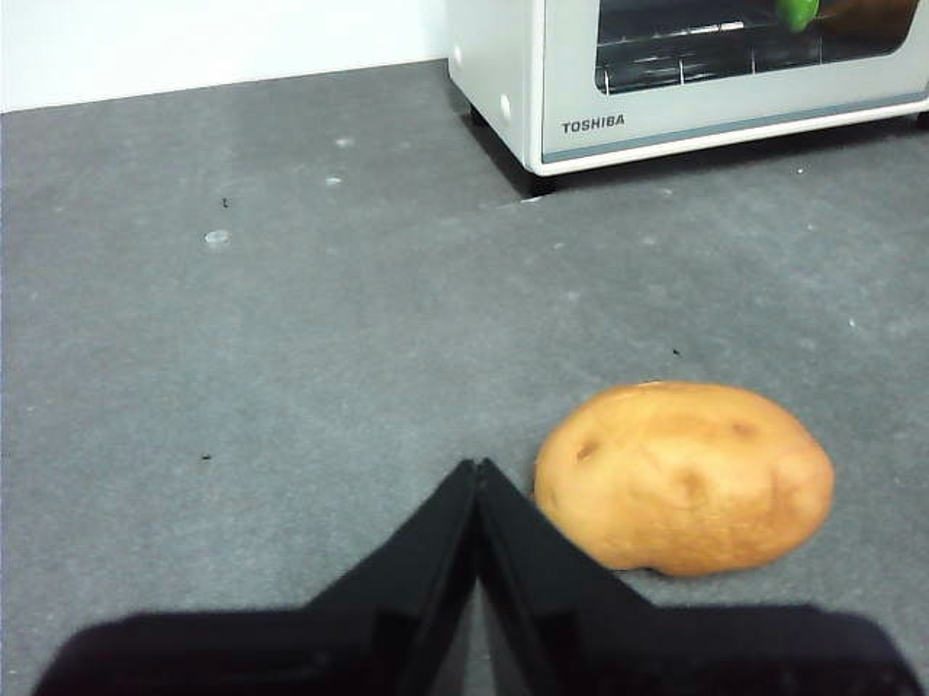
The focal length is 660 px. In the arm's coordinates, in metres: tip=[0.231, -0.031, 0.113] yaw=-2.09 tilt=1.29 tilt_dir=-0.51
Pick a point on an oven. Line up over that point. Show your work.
Oven: at (682, 86)
Spot straight below the gripper: below the image
Offset right in the image ≈ 0.127 m
Offset up in the image ≈ 0.340 m
Image right, in the arm's axes = (cos(yaw), sin(yaw)) = (cos(-2.09), sin(-2.09)) = (-0.496, -0.868)
Image up, in the arm's axes = (-sin(yaw), cos(yaw)) = (0.868, -0.496)
Move = offset right × image right + offset up × image up = 0.127 × (-0.496, -0.868) + 0.340 × (0.868, -0.496) = (0.232, -0.279) m
Target = tip + move = (0.231, -0.031) + (0.232, -0.279) = (0.463, -0.310) m
Length of the move = √(0.232² + (-0.279)²) = 0.363 m
Lined up already (within 0.02 m)? 0.363 ≥ 0.02, so no
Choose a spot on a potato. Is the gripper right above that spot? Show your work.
Potato: at (682, 477)
Spot straight below the gripper: below the image
Offset right in the image ≈ 0.059 m
Offset up in the image ≈ 0.054 m
Image right, in the arm's axes = (cos(yaw), sin(yaw)) = (cos(-2.09), sin(-2.09)) = (-0.496, -0.868)
Image up, in the arm's axes = (-sin(yaw), cos(yaw)) = (0.868, -0.496)
Move = offset right × image right + offset up × image up = 0.059 × (-0.496, -0.868) + 0.054 × (0.868, -0.496) = (0.018, -0.078) m
Target = tip + move = (0.231, -0.031) + (0.018, -0.078) = (0.249, -0.109) m
Length of the move = √(0.018² + (-0.078)²) = 0.080 m
Lined up (within 0.02 m)? 0.080 ≥ 0.02, so no
